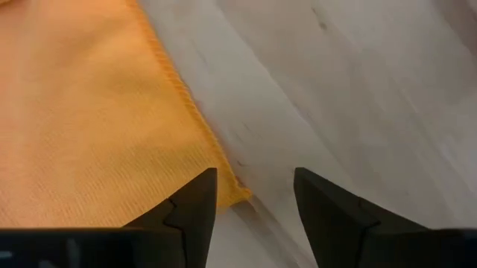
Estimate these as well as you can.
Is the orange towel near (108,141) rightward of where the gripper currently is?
Nope
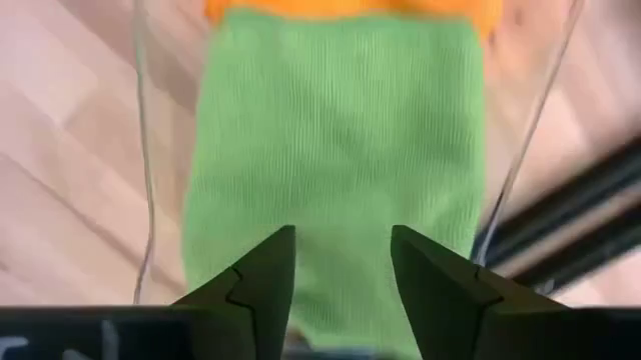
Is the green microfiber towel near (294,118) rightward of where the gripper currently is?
Nope
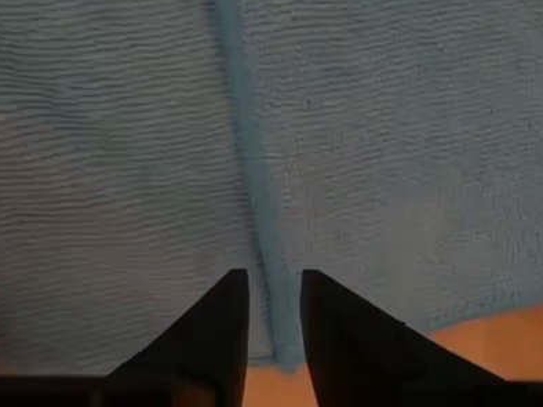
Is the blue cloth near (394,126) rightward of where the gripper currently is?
Yep
